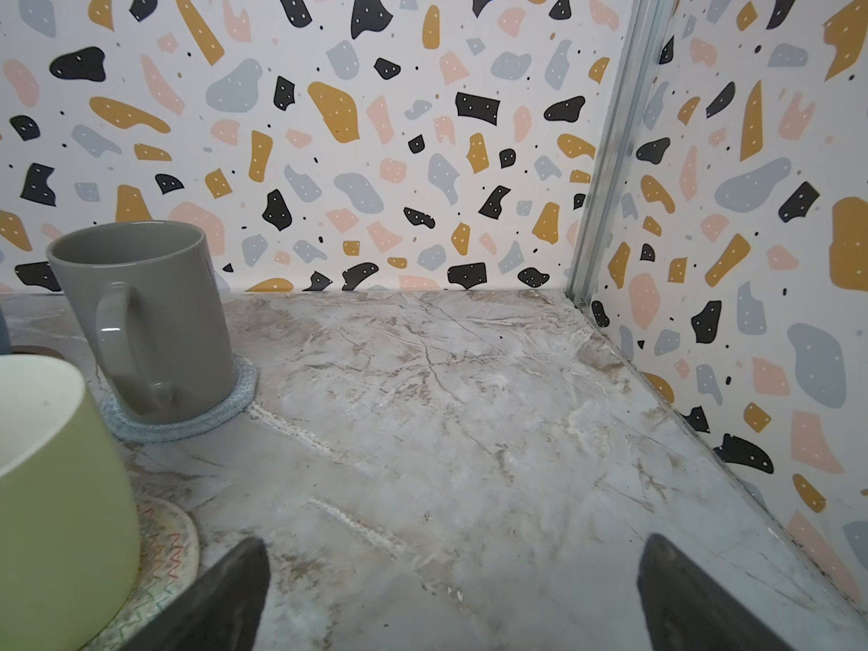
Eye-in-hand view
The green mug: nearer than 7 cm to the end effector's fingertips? no
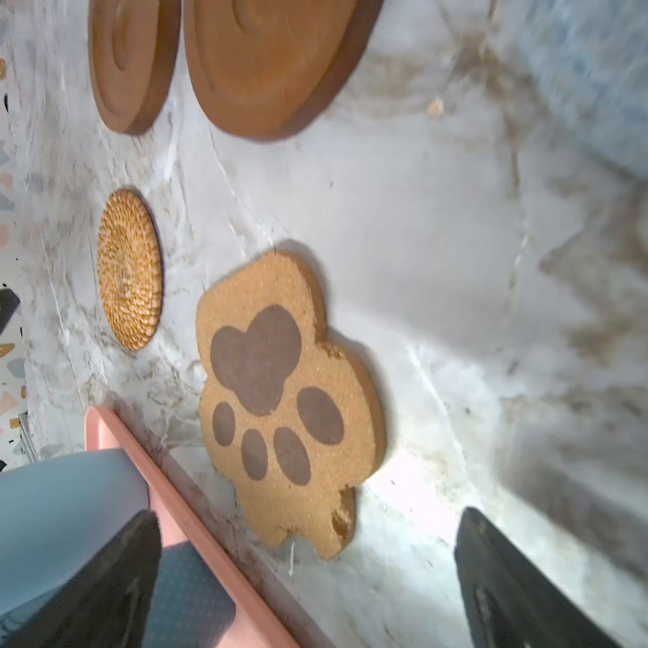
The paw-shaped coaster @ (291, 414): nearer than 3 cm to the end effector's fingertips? no
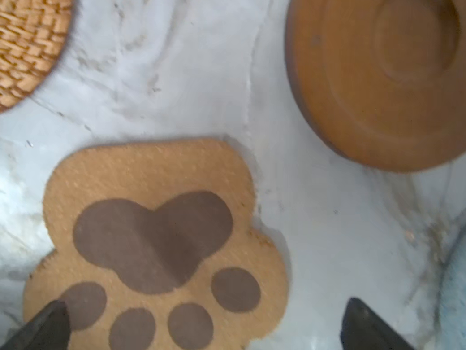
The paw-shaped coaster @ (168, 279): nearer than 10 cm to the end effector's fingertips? yes
